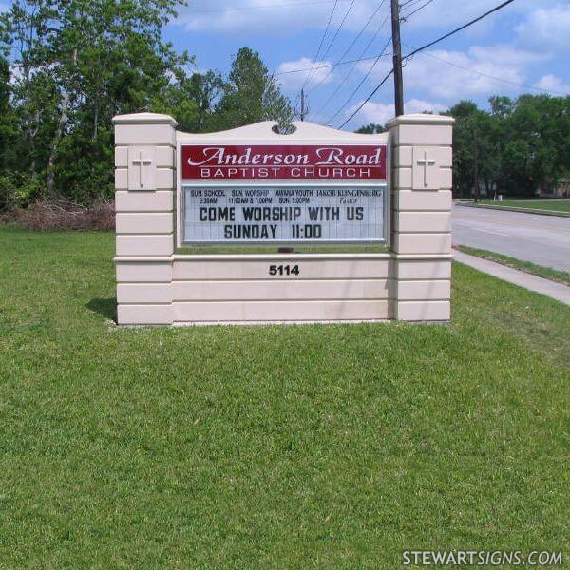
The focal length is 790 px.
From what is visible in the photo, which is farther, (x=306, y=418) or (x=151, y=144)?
(x=151, y=144)

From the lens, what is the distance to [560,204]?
67.4 metres

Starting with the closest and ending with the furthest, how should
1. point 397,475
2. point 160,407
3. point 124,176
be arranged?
point 397,475 → point 160,407 → point 124,176

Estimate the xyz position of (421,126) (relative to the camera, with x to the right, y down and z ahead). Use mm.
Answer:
(1431, -1661, 8312)

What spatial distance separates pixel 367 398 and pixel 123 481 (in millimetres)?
2164

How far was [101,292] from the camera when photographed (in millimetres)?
11023

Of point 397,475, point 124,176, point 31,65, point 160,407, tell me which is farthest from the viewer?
point 31,65

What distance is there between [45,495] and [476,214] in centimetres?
4875

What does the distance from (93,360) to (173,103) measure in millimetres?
29886

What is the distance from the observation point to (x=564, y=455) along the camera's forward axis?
18.1 ft

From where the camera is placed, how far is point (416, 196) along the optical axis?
8398 millimetres

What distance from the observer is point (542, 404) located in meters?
6.38

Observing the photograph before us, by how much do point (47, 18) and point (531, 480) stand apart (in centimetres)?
3266

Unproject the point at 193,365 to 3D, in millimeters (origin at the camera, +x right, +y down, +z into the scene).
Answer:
(-807, 707, 6969)

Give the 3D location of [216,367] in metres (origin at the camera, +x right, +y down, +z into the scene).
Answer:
(-0.60, 0.72, 6.93)

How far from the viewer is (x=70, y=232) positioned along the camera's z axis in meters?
28.2

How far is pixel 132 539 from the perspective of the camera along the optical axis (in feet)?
14.4

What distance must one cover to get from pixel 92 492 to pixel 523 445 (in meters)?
2.99

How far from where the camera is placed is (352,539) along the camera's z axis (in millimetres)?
4414

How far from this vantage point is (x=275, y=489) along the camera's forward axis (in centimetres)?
500

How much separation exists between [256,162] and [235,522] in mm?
4764

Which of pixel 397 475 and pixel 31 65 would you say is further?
pixel 31 65

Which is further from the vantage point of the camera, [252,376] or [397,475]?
[252,376]
